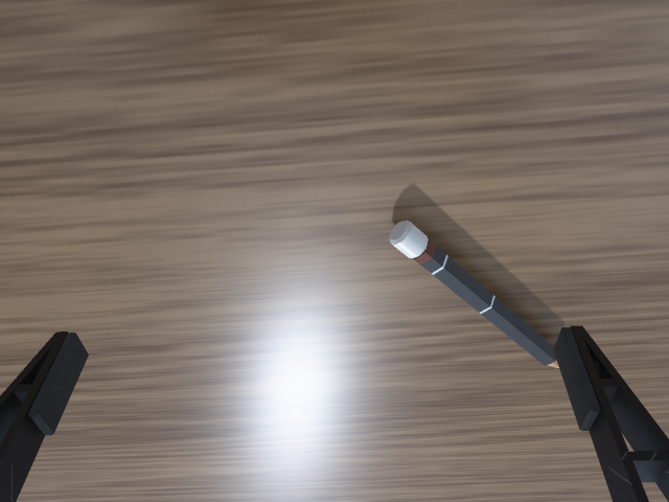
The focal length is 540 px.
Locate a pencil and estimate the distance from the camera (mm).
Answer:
(469, 291), 185 mm

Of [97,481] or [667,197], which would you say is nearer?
[667,197]

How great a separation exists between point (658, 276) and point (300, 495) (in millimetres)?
232

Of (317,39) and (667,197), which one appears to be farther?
(667,197)

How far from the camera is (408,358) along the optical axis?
0.226m

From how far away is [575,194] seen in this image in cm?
16.7

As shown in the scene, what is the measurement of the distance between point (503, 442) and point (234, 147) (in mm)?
207

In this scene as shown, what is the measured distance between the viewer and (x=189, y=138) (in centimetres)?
15.8

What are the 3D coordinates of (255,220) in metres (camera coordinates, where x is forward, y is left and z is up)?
(0.178, 0.026, 0.010)

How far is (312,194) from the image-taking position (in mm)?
170

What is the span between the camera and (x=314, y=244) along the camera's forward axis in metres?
0.184

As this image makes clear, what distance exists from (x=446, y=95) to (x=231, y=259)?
92 mm

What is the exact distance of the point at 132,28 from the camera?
0.137 meters

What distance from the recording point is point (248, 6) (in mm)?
132

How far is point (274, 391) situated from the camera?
0.246m

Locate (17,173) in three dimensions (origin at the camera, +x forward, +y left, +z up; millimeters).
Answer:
(168, 97, 24)

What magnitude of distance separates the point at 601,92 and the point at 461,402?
0.155m

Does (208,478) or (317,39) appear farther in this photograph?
(208,478)
